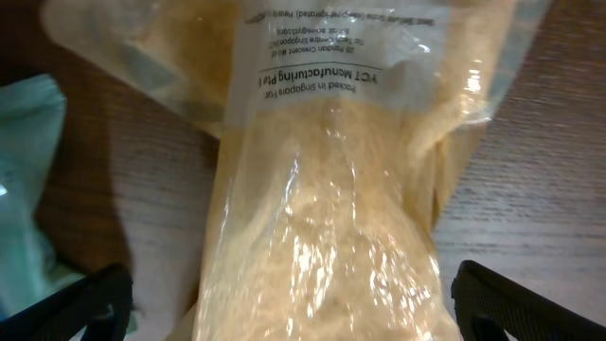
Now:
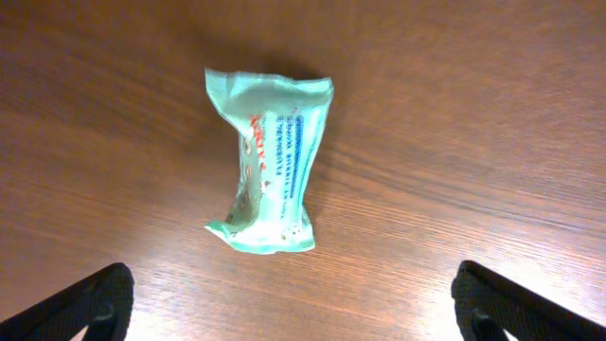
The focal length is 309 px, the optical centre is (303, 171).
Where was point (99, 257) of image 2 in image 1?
out of view
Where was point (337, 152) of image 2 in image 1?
[117, 199]
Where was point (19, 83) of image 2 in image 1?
out of view
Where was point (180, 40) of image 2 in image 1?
out of view
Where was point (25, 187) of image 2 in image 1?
out of view
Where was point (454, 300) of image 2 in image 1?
on the gripper
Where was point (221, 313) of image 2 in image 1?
out of view
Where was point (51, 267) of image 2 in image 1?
out of view
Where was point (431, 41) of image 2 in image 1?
out of view
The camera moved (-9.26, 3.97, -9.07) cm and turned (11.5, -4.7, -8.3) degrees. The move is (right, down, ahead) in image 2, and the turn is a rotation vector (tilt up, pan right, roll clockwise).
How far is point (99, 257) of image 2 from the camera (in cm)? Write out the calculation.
In image 1: out of view, so can't triangulate
Depth by eye ≈ 25.5 cm
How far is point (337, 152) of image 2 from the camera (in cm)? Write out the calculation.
In image 1: (117, 199)
Lens distortion: small
Corrected for the turn = (117, 199) rotated by (-11.5, 4.7, 8.3) degrees = (139, 235)
Shift in x = 139 - 337 = -198 px
Pixels from centre = 139 - 303 = -164 px
Depth = (focal length × move right - pixels from centre × move ahead) / shift = (309 × (-9.26) - (-164) × (-9.07)) / (-198) = (-2861.34 - 1487.48) / (-198) = -4348.82 / (-198) = 22.0 cm
